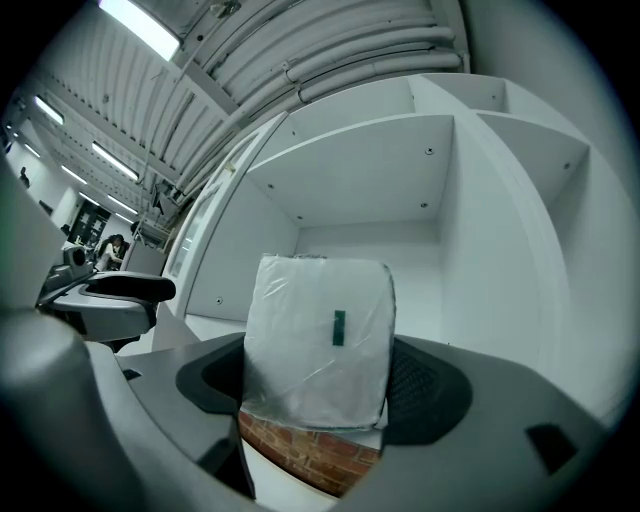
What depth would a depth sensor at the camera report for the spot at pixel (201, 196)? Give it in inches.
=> 16.0 inches.
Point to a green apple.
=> Not visible.
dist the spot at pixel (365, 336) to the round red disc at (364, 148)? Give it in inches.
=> Not visible.
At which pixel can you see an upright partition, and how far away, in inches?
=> (452, 219), 7.6 inches
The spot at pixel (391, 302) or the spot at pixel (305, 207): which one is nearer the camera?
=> The spot at pixel (391, 302).
